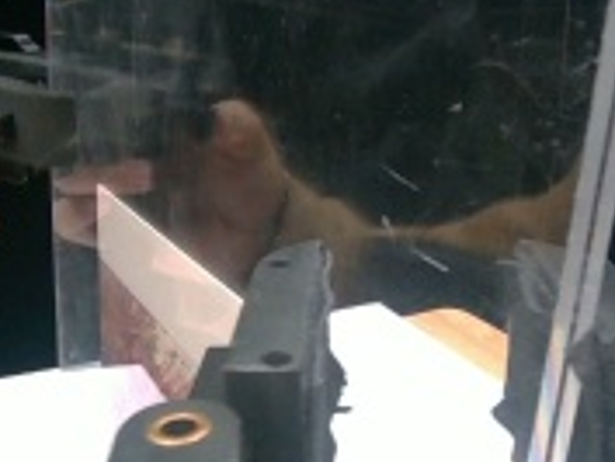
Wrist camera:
Between the point at (50, 435) and the point at (394, 213), which is at greater depth?
(A) the point at (394, 213)
(B) the point at (50, 435)
B

How far back from the lens is the point at (255, 46)?
(A) 3 cm
(B) 6 cm
(C) 14 cm
(D) 31 cm
C

what is distance of the point at (505, 310) to the camera
(A) 15 cm
(B) 26 cm
(C) 8 cm
C

Give me the range from the camera to the point at (481, 64).
(A) 16 cm
(B) 4 cm
(C) 8 cm
C

In this photo, does the point at (571, 369) lie less than 20 cm from the point the shot was taken from?
(A) No
(B) Yes
B

Estimate the camera's range to the point at (519, 8).
(A) 8 cm
(B) 18 cm
(C) 12 cm
A

how far the point at (481, 64) from the point at (394, 213)
(A) 2 cm
(B) 4 cm
A

